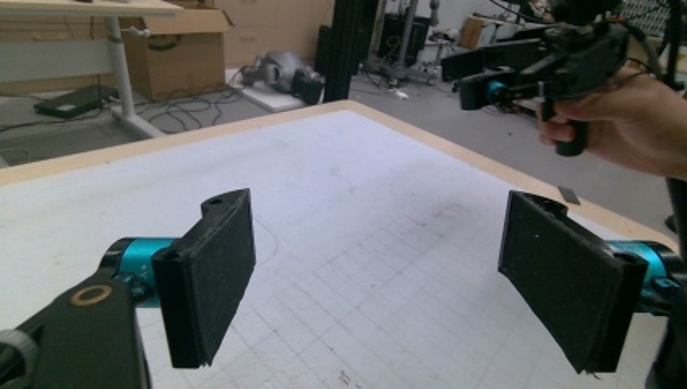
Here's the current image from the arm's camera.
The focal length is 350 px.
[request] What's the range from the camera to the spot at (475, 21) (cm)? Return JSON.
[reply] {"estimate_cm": 352.8}
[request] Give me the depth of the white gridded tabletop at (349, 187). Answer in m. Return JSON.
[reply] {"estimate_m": 0.419}
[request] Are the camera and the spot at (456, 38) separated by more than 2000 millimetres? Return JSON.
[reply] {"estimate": true}
